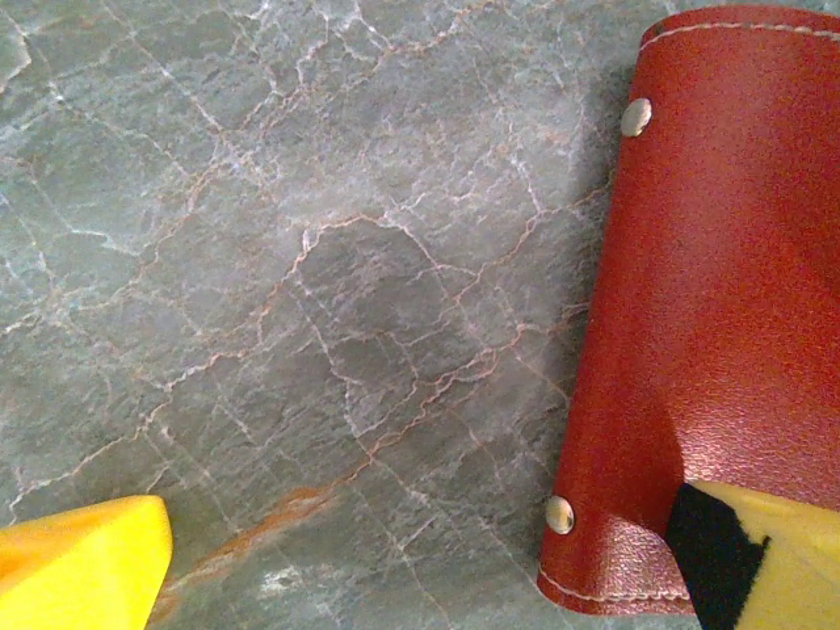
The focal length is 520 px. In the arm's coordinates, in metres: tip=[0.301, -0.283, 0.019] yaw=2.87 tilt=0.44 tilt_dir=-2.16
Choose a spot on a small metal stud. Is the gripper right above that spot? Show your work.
Small metal stud: pixel (558, 508)
Spot straight below the gripper: (415, 492)
Offset right in the image ≈ 0.026 m
Offset up in the image ≈ -0.001 m
Image right, in the arm's axes = (cos(yaw), sin(yaw)) = (cos(2.87), sin(2.87)) = (-0.963, 0.268)
Image up, in the arm's axes = (-sin(yaw), cos(yaw)) = (-0.268, -0.963)
Move = offset right × image right + offset up × image up = 0.026 × (-0.963, 0.268) + (-0.001) × (-0.268, -0.963) = (-0.025, 0.008) m
New position = tip + move = (0.301, -0.283) + (-0.025, 0.008) = (0.276, -0.275) m
Distance to move = √((-0.025)² + 0.008²) = 0.026 m
Lined up (within 0.02 m)? 0.026 ≥ 0.02, so no
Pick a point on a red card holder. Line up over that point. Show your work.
Red card holder: pixel (710, 370)
Spot straight below the gripper: (415, 492)
Offset right in the image ≈ 0.048 m
Offset up in the image ≈ 0.025 m
Image right, in the arm's axes = (cos(yaw), sin(yaw)) = (cos(2.87), sin(2.87)) = (-0.963, 0.268)
Image up, in the arm's axes = (-sin(yaw), cos(yaw)) = (-0.268, -0.963)
Move = offset right × image right + offset up × image up = 0.048 × (-0.963, 0.268) + 0.025 × (-0.268, -0.963) = (-0.053, -0.011) m
New position = tip + move = (0.301, -0.283) + (-0.053, -0.011) = (0.248, -0.294) m
Distance to move = √((-0.053)² + (-0.011)²) = 0.054 m
Already lined up (within 0.02 m)? 0.054 ≥ 0.02, so no
